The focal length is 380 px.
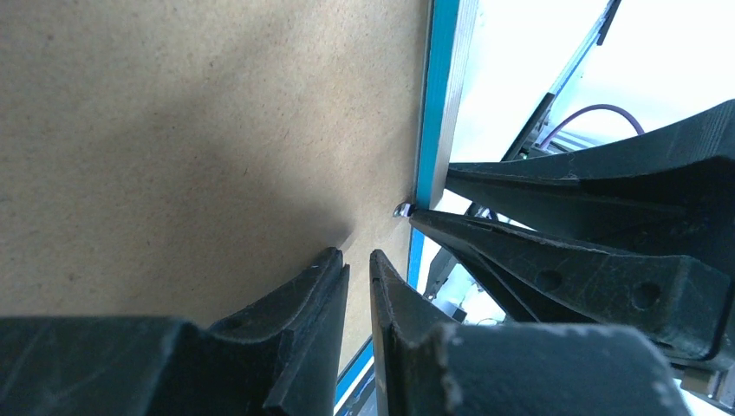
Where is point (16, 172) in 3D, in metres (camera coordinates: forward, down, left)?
(0.053, -0.006, 0.050)

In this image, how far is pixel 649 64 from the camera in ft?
1.822

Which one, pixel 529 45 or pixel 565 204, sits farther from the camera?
pixel 529 45

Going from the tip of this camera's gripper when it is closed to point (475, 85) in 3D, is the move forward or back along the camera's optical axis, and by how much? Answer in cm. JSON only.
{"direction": "forward", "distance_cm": 6.3}

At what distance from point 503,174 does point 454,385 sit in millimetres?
149

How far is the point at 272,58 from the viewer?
0.079 meters

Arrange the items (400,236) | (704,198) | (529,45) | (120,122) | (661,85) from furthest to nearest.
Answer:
1. (661,85)
2. (529,45)
3. (400,236)
4. (704,198)
5. (120,122)

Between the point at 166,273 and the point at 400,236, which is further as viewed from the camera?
the point at 400,236

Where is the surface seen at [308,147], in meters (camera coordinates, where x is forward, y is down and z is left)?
(0.105, -0.018, 0.016)

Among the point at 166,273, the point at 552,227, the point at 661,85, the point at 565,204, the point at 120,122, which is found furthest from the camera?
the point at 661,85

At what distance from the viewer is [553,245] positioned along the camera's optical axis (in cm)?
13.3

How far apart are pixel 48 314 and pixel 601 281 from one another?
137 millimetres

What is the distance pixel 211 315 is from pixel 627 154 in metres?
0.147

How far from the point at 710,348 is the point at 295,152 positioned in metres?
0.114

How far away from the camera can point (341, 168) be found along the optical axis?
125 mm

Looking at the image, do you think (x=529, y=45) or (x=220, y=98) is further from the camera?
(x=529, y=45)

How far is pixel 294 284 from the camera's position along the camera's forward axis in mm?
102

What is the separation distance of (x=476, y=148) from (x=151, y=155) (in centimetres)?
25.4

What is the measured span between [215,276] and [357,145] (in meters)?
0.061

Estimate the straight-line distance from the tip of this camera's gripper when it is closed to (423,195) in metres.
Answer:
0.054

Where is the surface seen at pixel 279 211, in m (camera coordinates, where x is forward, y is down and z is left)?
(0.109, -0.001, 0.025)

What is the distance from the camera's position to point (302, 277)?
0.107 m

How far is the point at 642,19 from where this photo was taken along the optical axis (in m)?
0.520

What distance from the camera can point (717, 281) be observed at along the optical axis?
93 millimetres

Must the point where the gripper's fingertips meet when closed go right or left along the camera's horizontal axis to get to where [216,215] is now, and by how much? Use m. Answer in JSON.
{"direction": "left", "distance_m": 0.030}

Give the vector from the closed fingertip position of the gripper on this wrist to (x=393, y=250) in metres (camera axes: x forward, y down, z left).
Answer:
(0.064, 0.005, -0.021)

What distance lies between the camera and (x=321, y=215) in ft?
0.423
